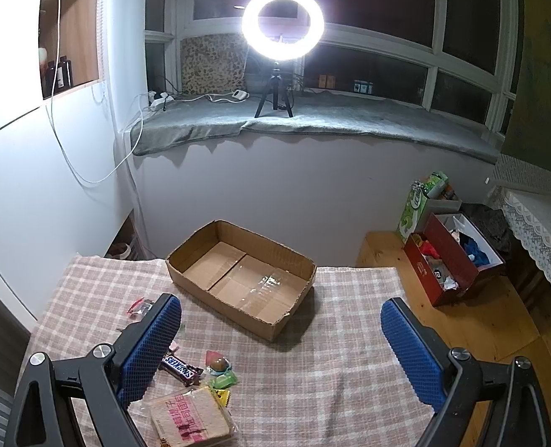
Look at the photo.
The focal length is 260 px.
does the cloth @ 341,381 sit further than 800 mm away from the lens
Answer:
No.
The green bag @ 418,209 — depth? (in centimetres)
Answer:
Estimated at 87.8 cm.
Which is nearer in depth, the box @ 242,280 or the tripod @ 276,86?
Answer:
Pretty sure it's the box.
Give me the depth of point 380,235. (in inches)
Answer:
About 40.8 in from the camera.
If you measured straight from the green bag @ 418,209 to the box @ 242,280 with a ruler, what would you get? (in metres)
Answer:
I get 0.732 m.
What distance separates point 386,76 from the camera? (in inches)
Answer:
That's 52.0 in.
